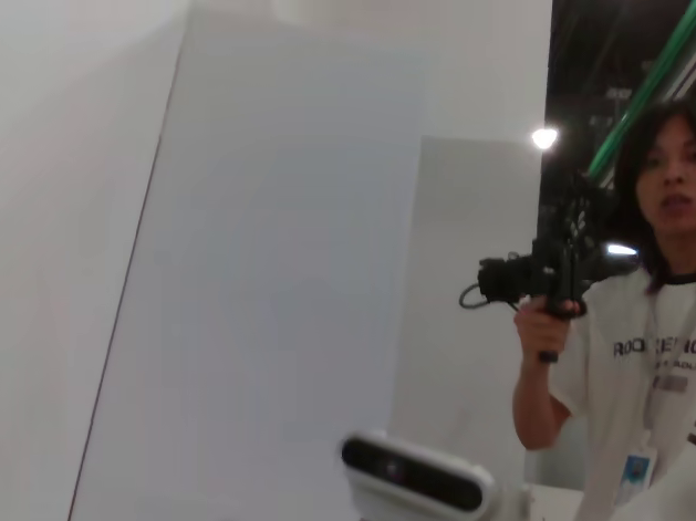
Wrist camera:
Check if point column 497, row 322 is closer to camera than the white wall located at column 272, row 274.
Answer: no
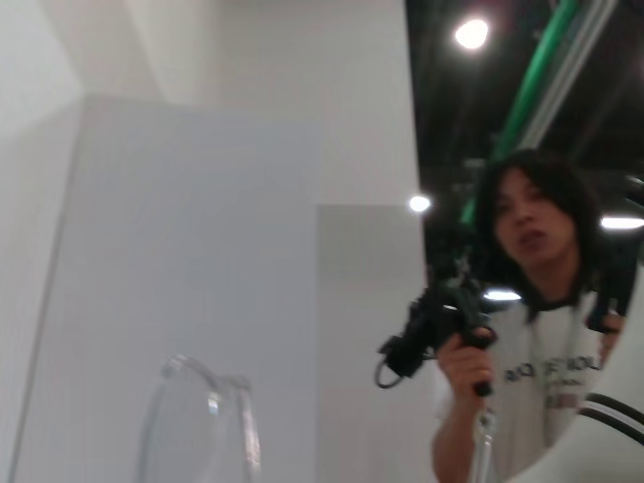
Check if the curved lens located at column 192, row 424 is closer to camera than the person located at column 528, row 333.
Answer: yes
